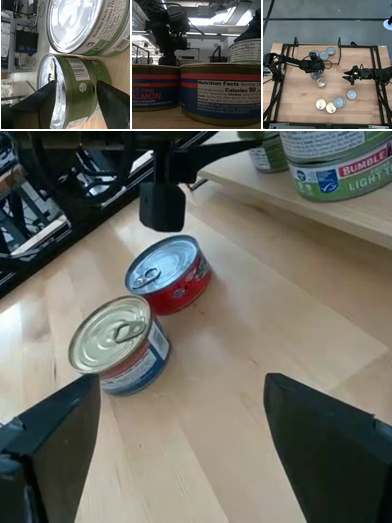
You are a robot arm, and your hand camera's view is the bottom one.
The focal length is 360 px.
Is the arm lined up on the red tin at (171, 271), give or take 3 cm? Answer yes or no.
Yes
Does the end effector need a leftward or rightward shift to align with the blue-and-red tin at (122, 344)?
The blue-and-red tin at (122, 344)? left.
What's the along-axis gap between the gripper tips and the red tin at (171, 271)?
Looks like 9.4 in.
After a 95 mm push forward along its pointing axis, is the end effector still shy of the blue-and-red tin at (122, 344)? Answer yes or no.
Yes
